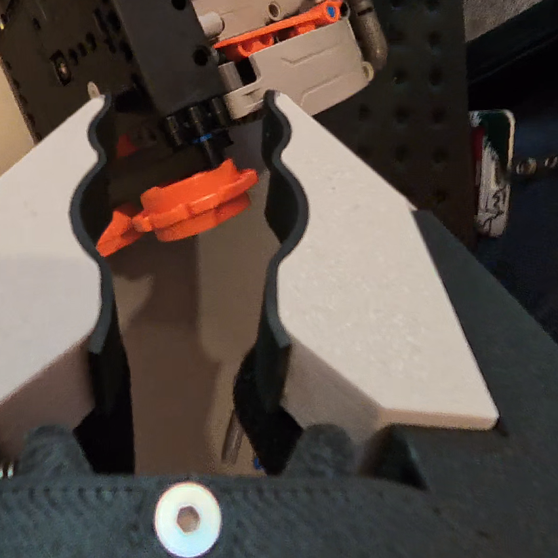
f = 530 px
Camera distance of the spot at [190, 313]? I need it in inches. Roughly 10.5 in
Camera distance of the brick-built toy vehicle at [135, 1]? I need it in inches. Roughly 4.6 in
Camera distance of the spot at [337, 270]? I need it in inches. Roughly 3.4 in
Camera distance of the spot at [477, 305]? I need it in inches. Roughly 3.3 in
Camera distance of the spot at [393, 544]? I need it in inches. Roughly 2.2 in
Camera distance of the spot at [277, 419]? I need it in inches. Roughly 11.3 in
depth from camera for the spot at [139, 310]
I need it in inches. Roughly 9.9 in
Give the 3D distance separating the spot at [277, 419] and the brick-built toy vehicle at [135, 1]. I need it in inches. Roughly 8.6 in
